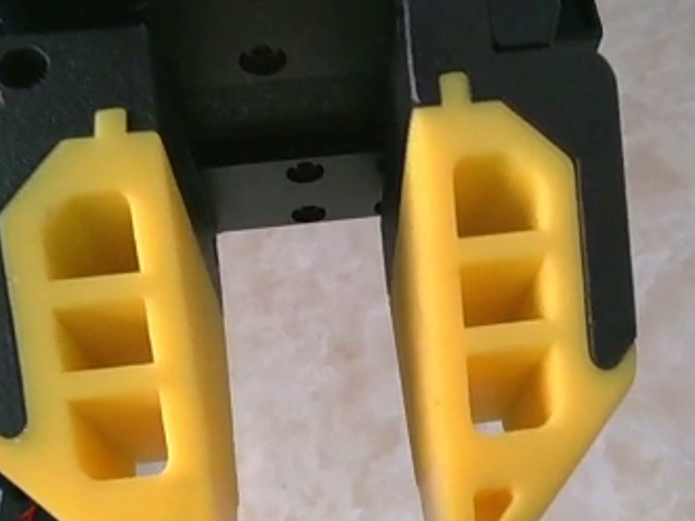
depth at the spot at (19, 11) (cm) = 11
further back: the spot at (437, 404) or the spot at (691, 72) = spot at (691, 72)
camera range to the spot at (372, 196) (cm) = 16
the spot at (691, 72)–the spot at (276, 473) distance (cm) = 42
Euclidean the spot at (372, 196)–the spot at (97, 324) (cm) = 7
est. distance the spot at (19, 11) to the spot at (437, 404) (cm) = 7
